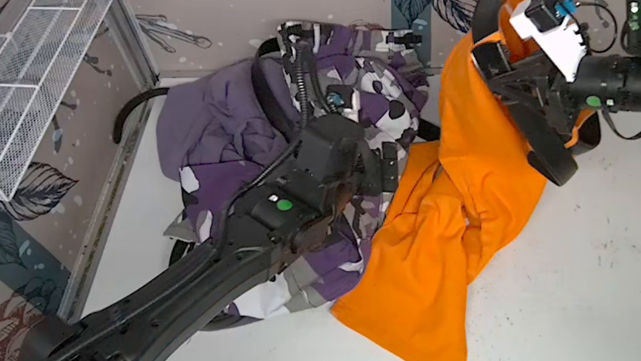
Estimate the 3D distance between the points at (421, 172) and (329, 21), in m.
0.38
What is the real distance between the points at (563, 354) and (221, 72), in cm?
85.5
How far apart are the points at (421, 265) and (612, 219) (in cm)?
36.3
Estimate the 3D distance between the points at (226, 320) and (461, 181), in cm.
44.2
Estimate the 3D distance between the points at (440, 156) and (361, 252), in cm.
20.6
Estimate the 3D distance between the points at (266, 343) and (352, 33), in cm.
62.6
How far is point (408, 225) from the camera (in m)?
0.96
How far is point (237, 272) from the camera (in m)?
0.52
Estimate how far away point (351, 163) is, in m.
0.62
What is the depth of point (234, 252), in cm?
52.2
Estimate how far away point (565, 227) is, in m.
0.99
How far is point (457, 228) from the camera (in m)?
0.93
